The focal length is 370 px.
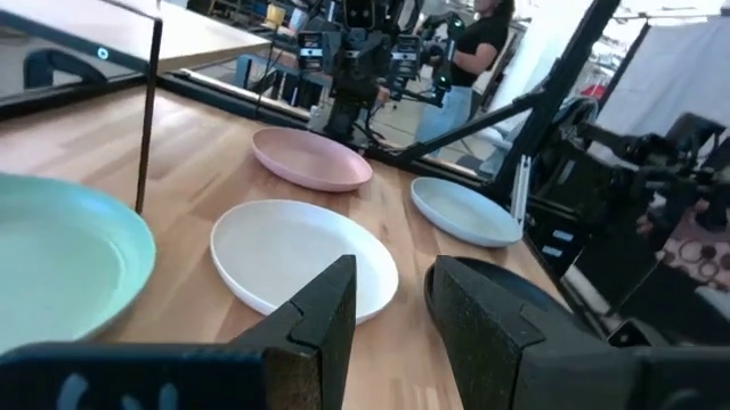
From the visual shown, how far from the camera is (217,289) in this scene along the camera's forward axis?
311mm

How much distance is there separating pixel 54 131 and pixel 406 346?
0.471m

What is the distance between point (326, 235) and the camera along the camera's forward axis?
440mm

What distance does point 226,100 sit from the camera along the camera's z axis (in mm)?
715

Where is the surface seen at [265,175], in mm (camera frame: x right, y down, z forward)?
(-146, -46, 526)

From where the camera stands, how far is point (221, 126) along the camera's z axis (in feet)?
2.068

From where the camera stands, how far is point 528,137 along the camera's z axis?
71.6 centimetres

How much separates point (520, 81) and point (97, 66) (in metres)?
3.983

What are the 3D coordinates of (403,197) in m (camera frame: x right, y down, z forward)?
(0.061, -0.018, 0.638)

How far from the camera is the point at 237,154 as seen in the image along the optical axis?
555mm

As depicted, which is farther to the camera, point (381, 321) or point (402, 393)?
point (381, 321)

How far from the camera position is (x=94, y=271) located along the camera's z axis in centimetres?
28.2

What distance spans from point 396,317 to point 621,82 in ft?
8.645

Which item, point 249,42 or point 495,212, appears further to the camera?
point 495,212

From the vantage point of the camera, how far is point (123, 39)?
309mm

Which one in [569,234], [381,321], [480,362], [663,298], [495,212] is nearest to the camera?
[480,362]

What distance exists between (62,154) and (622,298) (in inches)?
112.81

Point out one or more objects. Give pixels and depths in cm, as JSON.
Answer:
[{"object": "mint green plate", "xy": [57, 256], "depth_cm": 28.2}, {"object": "cream plate", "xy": [302, 256], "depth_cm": 38.9}]
